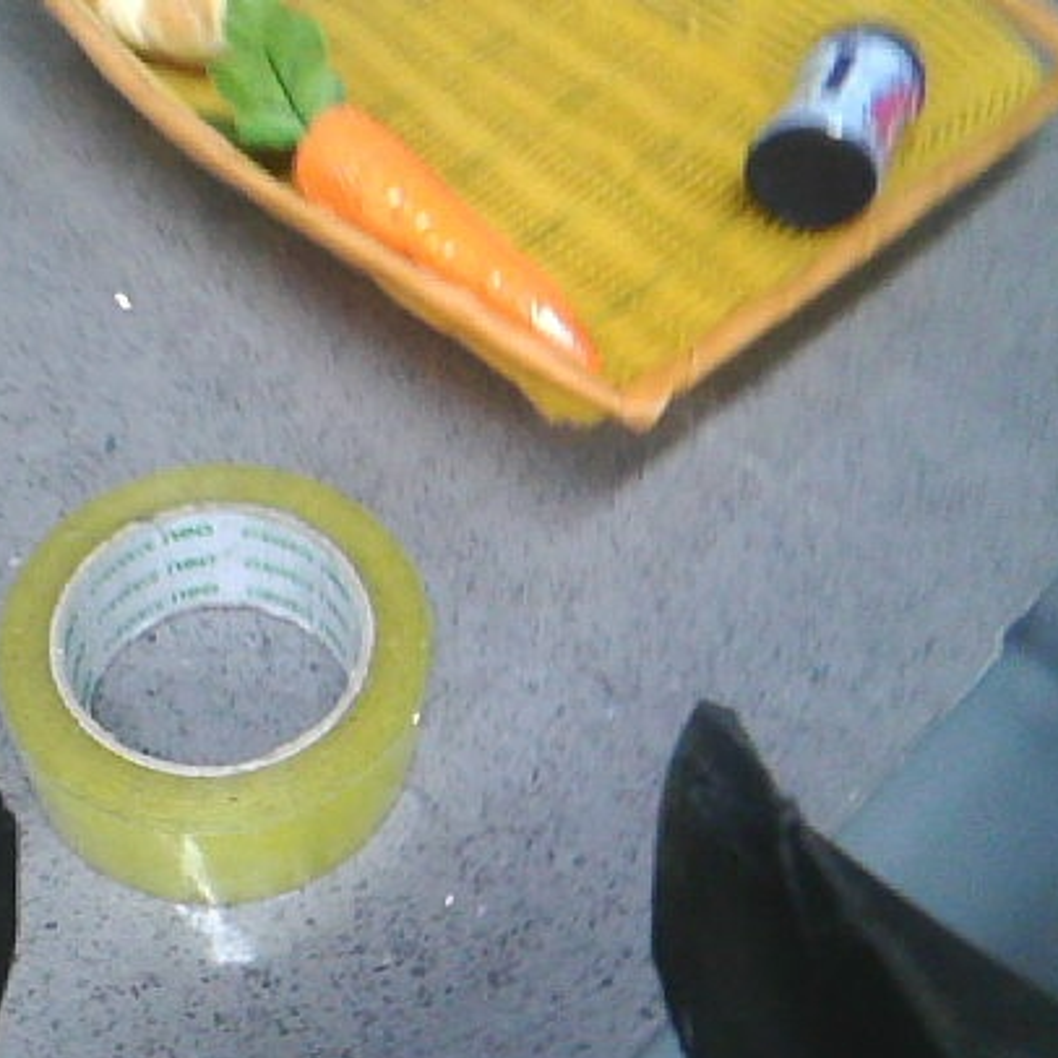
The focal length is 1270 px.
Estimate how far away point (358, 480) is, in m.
0.415
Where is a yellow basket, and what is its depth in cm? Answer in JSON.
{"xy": [598, 123], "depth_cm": 51.5}
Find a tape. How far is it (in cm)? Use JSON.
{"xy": [214, 535], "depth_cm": 35.8}
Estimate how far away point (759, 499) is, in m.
0.415
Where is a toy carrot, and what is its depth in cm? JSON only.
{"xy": [358, 170], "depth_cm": 44.2}
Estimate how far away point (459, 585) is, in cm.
39.4
